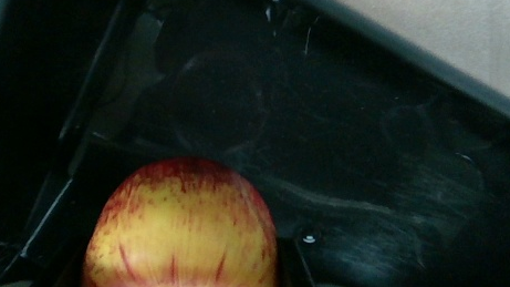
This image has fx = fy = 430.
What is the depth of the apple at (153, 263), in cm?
13.7
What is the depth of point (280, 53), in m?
0.21
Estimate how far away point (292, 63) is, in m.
0.21
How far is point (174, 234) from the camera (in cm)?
13.4
